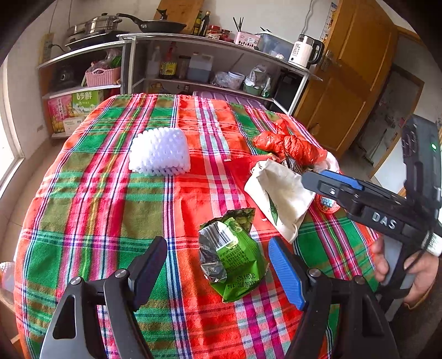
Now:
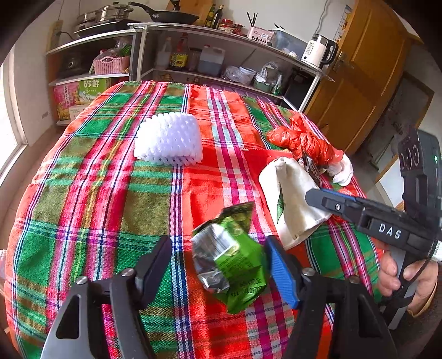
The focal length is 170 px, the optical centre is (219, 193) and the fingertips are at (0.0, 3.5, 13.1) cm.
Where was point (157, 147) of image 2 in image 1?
[149, 160]
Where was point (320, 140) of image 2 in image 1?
[303, 142]
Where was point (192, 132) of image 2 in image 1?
[179, 144]
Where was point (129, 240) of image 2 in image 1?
[128, 244]
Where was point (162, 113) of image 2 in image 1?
[152, 127]
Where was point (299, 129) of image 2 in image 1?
[283, 132]
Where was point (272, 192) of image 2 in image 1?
[257, 195]
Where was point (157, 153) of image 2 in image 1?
[149, 166]
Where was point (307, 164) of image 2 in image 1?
[290, 166]
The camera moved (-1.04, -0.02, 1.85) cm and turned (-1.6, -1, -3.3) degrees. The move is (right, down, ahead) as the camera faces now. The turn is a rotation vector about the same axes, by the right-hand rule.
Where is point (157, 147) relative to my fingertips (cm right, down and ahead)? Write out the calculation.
Match in image 1: (149, 160)
Lens distortion: small
Without the rotation = (149, 160) rotated by (1.6, 1, 3.3) degrees = (154, 151)
Parallax in y = 151 − 147 = 4 px, too small to triangulate
Depth ≈ 15.1 cm
Right of the camera ≈ -5.9 cm
Down from the camera ≈ -4.4 cm
Offset = (right, down, depth) − fingertips = (-5.9, -4.4, 15.1) − (0.0, 3.5, 13.1) = (-5.9, -7.9, 2.0) cm
Would the fingertips close on that exact spot? no
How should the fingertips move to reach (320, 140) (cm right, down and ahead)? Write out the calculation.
Match in image 1: (303, 142)
Lens distortion: too large to triangulate
Depth ≈ 22.8 cm
Right of the camera ≈ 16.1 cm
Down from the camera ≈ -8.4 cm
Offset = (right, down, depth) − fingertips = (16.1, -8.4, 22.8) − (0.0, 3.5, 13.1) = (16.1, -11.9, 9.7) cm
Would the fingertips close on that exact spot? no
